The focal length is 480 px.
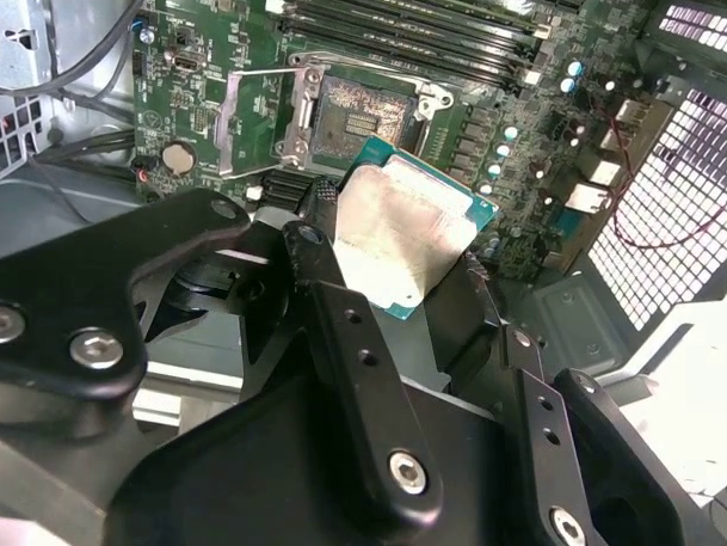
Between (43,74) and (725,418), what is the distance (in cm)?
62.3

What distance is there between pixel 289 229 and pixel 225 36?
0.214 metres

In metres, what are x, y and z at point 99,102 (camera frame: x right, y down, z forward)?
(-0.176, -0.114, 0.310)

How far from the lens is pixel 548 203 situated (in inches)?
13.04

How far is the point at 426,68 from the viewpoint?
27.9cm

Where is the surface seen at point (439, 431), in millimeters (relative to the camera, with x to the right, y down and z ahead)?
(13, 26, 79)

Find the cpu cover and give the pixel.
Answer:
(226,117)

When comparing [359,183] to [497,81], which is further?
[497,81]

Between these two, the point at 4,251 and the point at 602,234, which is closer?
the point at 4,251

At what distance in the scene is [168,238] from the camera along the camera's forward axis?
0.086 m

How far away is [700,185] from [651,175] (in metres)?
0.038

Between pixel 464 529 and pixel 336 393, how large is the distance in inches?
1.01

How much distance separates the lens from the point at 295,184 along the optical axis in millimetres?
324

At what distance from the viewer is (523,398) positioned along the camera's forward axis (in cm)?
8.9

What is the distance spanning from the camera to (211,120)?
300 millimetres

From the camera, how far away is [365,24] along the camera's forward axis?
264 mm

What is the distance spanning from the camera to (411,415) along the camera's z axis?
7.1 centimetres

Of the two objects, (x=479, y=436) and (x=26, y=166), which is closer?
(x=479, y=436)
